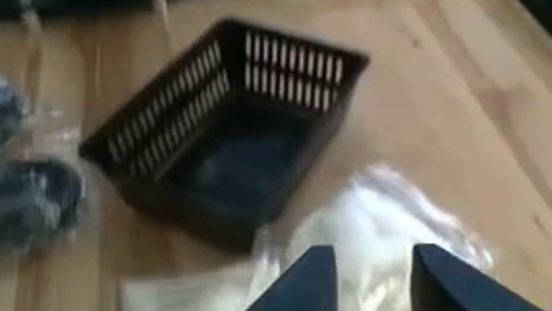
- Out of the point at 263,136 and the point at 481,14, which one is the farther away?
- the point at 481,14
- In terms of depth, which comes first from the camera: the point at 429,72 or the point at 246,161?
- the point at 246,161
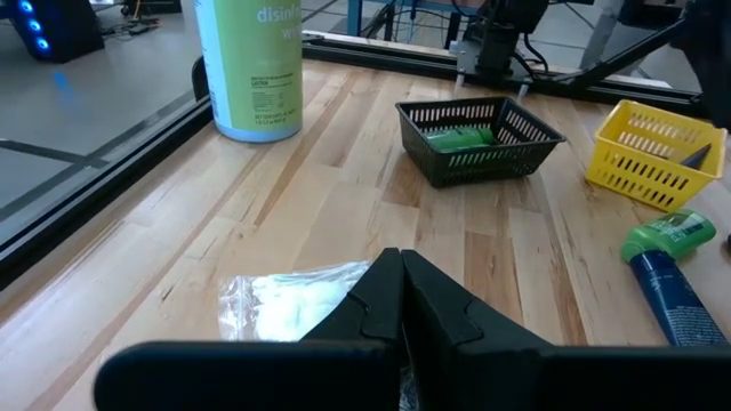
- Out of the point at 88,61 and the point at 49,111, which one is the farther away?
- the point at 88,61
- In terms of depth, which comes first from the camera: the point at 392,120 or the point at 480,192?
- the point at 480,192
